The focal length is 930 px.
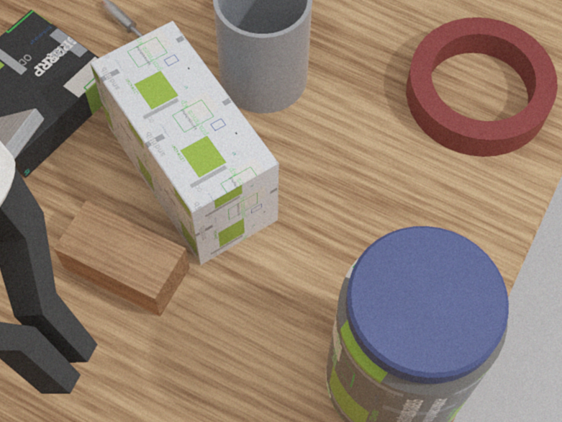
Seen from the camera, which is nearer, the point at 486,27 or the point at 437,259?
the point at 437,259

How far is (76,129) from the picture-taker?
0.679 m

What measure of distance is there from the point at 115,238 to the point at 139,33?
0.610 ft

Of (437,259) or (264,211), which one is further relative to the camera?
(264,211)

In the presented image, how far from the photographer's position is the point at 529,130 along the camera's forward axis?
0.657 m

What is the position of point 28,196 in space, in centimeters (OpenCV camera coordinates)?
(-9.5, -0.5, 35.0)

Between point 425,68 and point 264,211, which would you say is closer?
point 264,211

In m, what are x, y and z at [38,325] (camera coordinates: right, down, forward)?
(-0.094, 0.044, 0.359)

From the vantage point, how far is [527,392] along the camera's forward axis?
4.007 feet

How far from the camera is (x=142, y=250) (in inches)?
23.73

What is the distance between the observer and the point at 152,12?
72.9 cm

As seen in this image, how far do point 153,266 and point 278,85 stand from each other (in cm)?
16.0

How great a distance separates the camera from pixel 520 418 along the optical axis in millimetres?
1206

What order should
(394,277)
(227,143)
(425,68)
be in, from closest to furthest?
(394,277), (227,143), (425,68)

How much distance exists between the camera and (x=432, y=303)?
469 mm

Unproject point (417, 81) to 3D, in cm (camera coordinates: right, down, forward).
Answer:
(9.9, -9.4, 67.4)

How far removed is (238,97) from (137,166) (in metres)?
0.090

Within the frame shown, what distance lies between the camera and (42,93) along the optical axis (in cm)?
65.8

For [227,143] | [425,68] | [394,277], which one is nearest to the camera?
[394,277]

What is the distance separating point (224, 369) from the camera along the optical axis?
60.3cm

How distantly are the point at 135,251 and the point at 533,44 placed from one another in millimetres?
330

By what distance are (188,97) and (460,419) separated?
756 mm

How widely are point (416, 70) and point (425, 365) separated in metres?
0.287
